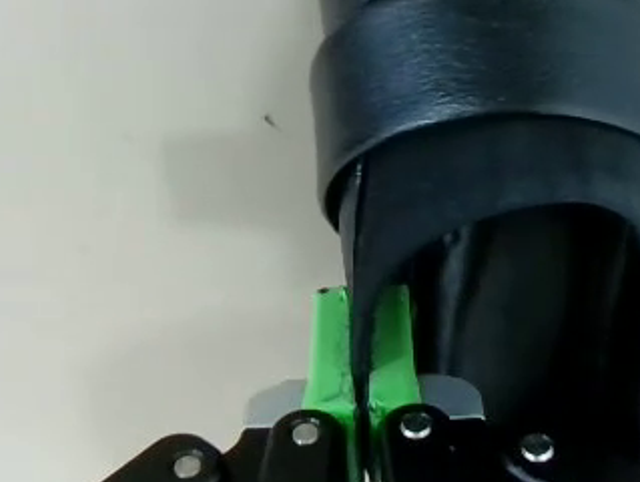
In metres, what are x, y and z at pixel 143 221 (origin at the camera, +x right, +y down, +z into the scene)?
(-0.053, -0.005, 0.214)

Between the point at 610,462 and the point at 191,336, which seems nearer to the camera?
the point at 610,462

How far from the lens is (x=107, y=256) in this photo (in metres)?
0.222

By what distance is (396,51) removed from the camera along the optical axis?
110 mm

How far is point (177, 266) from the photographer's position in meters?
0.221

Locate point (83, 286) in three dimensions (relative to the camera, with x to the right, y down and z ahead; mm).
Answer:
(-77, 15, 229)

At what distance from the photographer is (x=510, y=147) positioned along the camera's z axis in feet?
0.331

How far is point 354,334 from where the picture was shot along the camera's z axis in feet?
0.389

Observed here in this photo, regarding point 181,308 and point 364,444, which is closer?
point 364,444

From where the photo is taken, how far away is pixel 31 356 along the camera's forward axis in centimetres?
24.8

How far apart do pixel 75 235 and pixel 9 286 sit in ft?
0.120

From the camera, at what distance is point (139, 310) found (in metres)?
0.231

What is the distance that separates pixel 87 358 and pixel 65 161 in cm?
7.4

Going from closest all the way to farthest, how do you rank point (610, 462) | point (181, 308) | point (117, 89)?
point (610, 462) → point (117, 89) → point (181, 308)

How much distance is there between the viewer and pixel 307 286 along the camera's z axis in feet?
0.717

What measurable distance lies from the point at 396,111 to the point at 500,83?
1.6cm

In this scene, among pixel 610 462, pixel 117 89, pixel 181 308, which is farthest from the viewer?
pixel 181 308

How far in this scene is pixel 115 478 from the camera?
0.327 ft

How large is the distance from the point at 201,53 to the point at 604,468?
144 mm

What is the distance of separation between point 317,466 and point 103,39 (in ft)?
0.452

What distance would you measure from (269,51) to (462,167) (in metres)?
0.097

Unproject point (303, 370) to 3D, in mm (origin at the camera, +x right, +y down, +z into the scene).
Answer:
(-5, 42, 234)

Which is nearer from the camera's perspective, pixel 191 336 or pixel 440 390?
pixel 440 390
